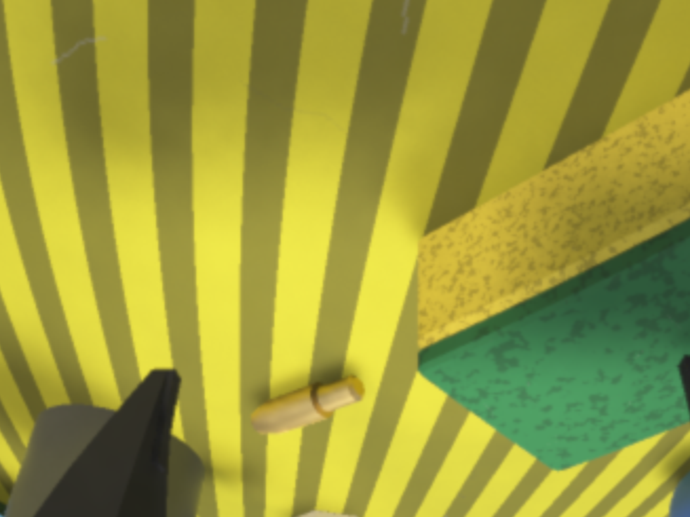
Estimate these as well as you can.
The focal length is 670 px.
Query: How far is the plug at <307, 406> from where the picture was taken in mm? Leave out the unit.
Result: 198
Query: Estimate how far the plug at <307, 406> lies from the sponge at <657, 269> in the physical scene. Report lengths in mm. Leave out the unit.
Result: 121
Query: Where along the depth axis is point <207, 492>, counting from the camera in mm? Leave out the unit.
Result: 275
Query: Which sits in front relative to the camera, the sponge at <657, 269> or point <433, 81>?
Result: sponge at <657, 269>
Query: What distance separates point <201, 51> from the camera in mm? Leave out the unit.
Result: 127
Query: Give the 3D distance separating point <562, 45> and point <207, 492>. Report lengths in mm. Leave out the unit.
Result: 235
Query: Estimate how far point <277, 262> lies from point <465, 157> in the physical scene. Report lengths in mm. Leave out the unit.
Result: 56
